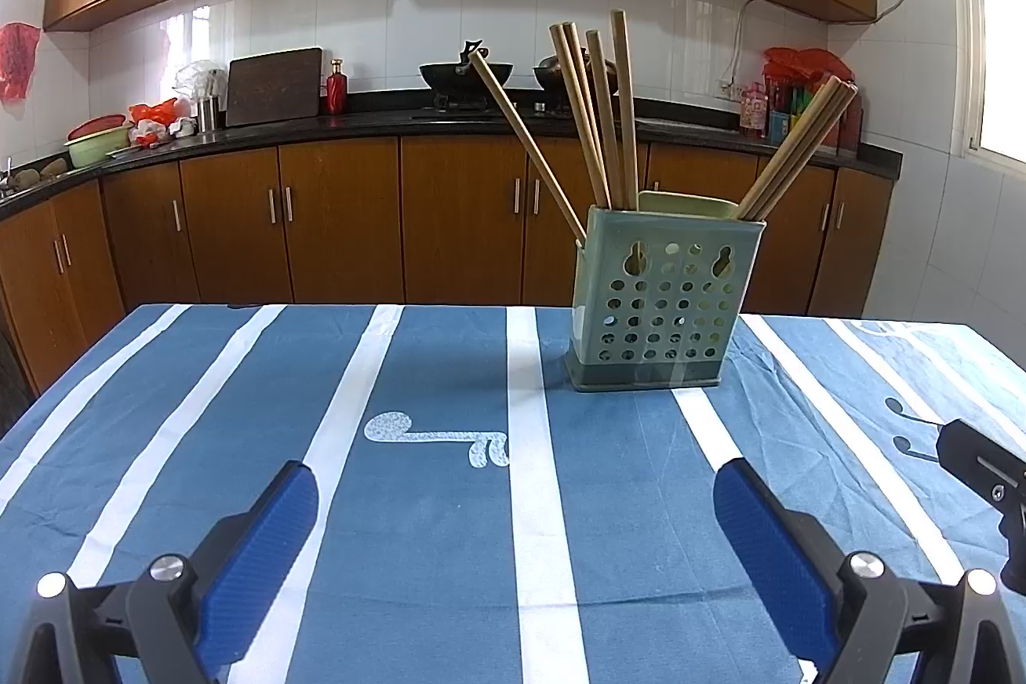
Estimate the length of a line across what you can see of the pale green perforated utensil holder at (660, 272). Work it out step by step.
Real span ≈ 15.6 cm
Edges: (654, 387), (676, 194)
Span in the image = √((676 - 654)² + (387 - 194)²) = 194 px
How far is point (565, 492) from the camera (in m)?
0.277
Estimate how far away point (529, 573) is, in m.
0.224
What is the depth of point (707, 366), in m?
0.379
